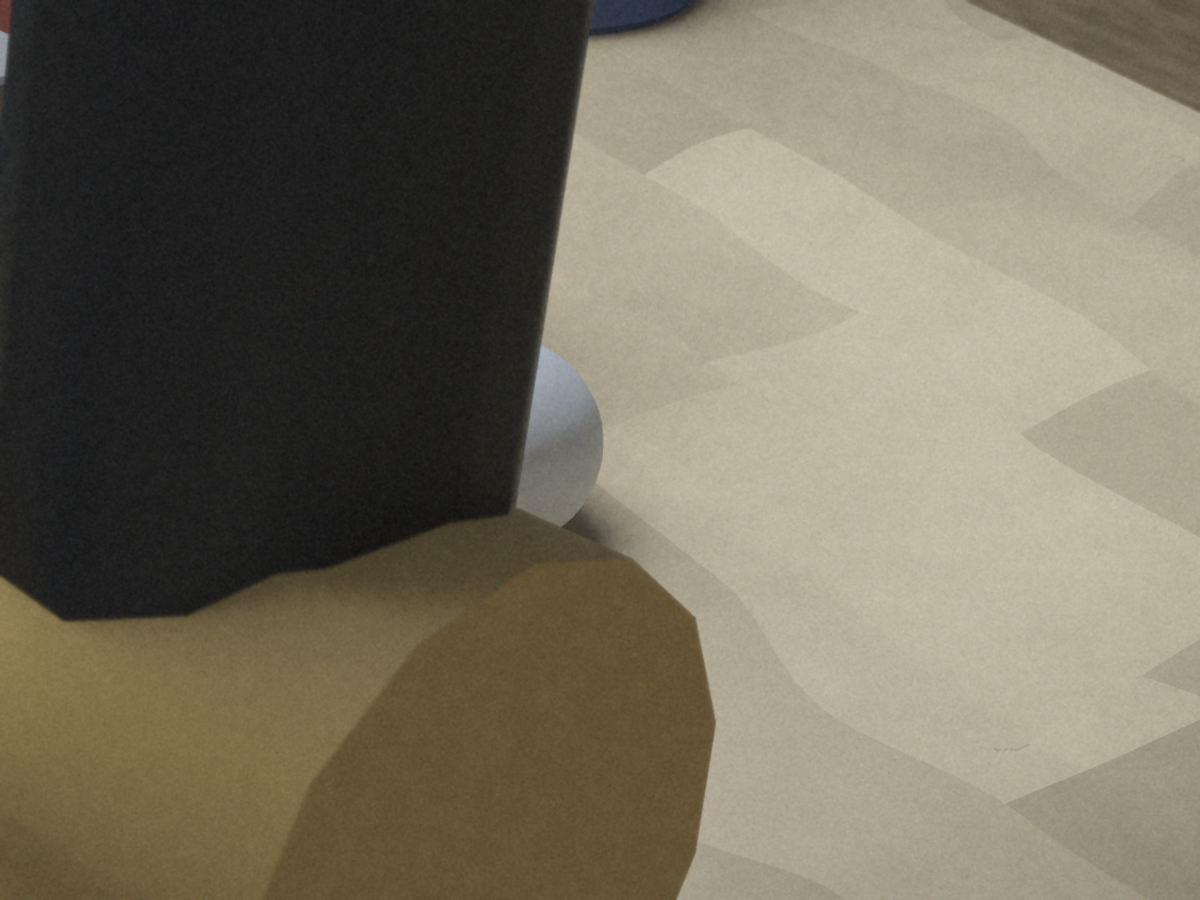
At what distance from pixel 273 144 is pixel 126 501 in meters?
0.045

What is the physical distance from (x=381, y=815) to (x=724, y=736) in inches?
10.06

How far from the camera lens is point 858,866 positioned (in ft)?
1.707

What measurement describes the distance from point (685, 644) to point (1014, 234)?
16.51 inches

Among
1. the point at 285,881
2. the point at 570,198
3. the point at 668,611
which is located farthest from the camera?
the point at 570,198

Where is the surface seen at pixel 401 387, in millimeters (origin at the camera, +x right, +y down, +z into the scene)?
(-22, -7, 309)

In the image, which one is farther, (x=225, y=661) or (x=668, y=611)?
(x=668, y=611)

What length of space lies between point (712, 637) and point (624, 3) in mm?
324

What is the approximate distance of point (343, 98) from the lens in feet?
0.963

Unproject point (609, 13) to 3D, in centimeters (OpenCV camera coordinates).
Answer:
(0.3, -13.4, 85.6)

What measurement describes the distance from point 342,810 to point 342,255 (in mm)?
60

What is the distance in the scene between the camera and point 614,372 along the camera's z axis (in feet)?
2.236

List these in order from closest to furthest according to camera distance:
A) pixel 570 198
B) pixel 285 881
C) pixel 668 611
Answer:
pixel 285 881 → pixel 668 611 → pixel 570 198

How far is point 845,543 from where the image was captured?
0.615 m

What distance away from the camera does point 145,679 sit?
0.308m

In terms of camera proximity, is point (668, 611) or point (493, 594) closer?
point (493, 594)

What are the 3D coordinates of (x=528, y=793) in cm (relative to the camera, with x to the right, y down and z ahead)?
(-0.8, 4.0, 32.7)

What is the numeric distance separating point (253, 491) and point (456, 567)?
24 millimetres

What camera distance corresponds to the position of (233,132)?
0.963 ft

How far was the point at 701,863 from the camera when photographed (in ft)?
1.711

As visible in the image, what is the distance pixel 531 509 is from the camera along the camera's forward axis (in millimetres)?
592

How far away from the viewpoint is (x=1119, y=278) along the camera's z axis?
2.364 ft

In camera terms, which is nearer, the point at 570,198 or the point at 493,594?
the point at 493,594
